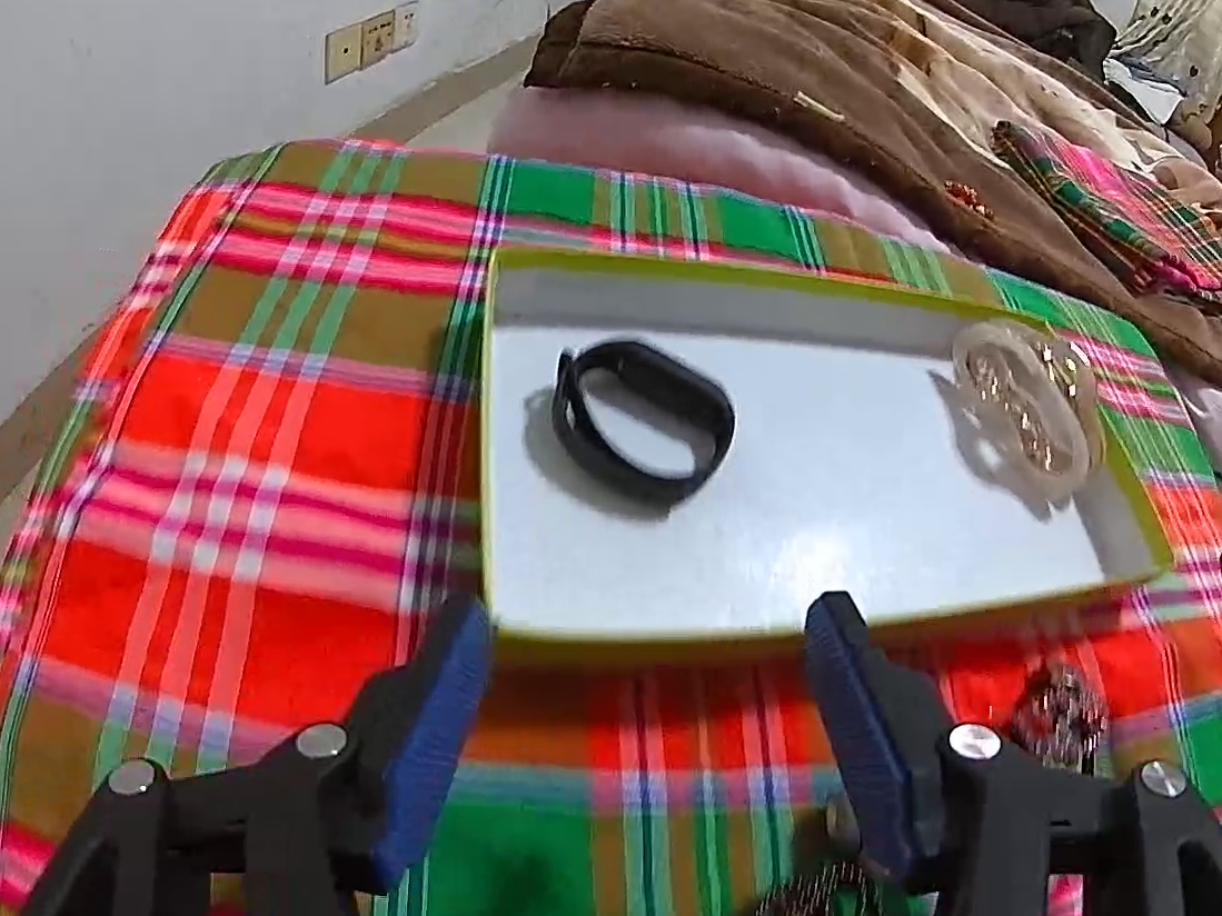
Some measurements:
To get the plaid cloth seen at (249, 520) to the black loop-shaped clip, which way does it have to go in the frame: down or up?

up

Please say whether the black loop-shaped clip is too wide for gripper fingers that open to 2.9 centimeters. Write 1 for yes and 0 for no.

1

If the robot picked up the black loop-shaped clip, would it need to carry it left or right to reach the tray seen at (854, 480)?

right

